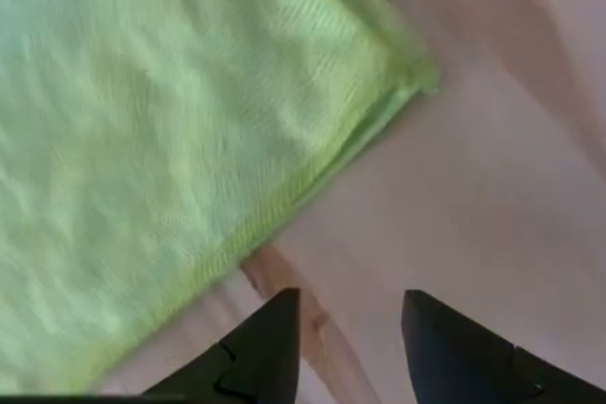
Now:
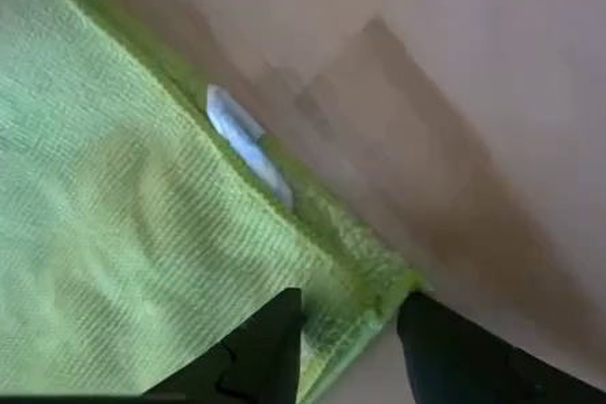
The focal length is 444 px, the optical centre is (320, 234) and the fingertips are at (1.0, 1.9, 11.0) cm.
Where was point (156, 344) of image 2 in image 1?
[198, 117]
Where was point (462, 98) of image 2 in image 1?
out of view
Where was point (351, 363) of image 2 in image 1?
[379, 132]
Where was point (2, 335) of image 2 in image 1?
[32, 107]
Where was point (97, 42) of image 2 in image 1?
out of view
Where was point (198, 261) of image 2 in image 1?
[244, 35]
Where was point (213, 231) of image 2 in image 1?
[260, 6]
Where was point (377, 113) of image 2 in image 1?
out of view
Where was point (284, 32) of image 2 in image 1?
out of view
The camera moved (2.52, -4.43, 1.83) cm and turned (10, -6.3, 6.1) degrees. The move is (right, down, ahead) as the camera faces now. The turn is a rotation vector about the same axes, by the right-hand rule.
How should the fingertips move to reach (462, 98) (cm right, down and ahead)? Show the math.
Same point in image 1: out of view, so can't triangulate
Depth ≈ 10.3 cm
Right of the camera = (x - centre x) · depth / focal length = (462 - 320) · 10.3 / 444 = 3.3 cm
Down from the camera = (y - centre y) · depth / focal length = (98 - 234) · 10.3 / 444 = -3.2 cm
Offset = (right, down, depth) - fingertips = (3.3, -3.2, 10.3) - (1.0, 1.9, 11.0) = (2.3, -5.1, -0.7) cm
Between the fingers? no
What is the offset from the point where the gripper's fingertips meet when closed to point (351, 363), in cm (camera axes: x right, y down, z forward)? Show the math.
Same point in image 1: (379, 132)
Lens distortion: small
Corrected for the turn = (379, 132) rotated by (-10, 6.3, -6.1) degrees = (420, 202)
Disparity in y = 202 - 363 = -161 px
Pixels from centre = 202 - 234 = -32 px
Depth = (focal length · move down - pixels from centre · move ahead) / disparity = (444 · (-4.43) - (-32) · 1.83) / (-161) = (-1966.92 - (-58.56)) / (-161) = -1908.36 / (-161) = 11.9 cm
Right of the camera = (x - centre x) · depth / focal length = (351 - 320) · 11.9 / 444 = 0.8 cm
Down from the camera = (y - centre y) · depth / focal length = (363 - 234) · 11.9 / 444 = 3.5 cm
Offset = (right, down, depth) - fingertips = (0.8, 3.5, 11.9) - (1.0, 1.9, 11.0) = (-0.2, 1.6, 0.9) cm
Between the fingers? maybe
